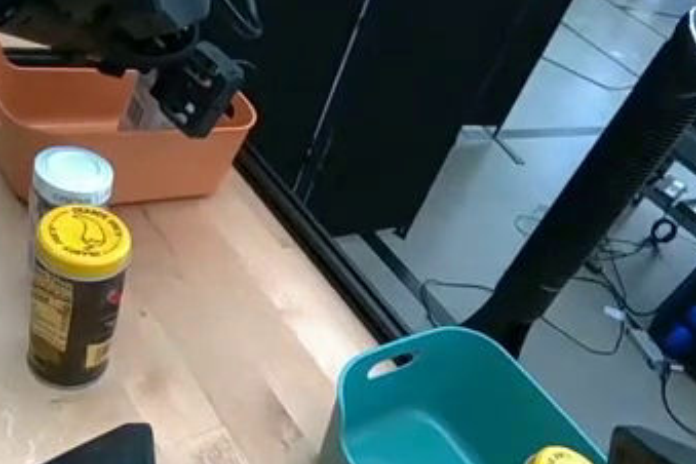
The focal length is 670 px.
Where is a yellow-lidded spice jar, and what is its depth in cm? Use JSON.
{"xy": [83, 237], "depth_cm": 35.2}
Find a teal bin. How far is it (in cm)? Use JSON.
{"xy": [444, 415], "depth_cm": 48.4}
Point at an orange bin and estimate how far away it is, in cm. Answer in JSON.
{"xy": [48, 105], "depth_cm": 56.8}
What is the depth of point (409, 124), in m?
1.842
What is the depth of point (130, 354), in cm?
44.6
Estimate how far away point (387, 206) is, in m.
2.083
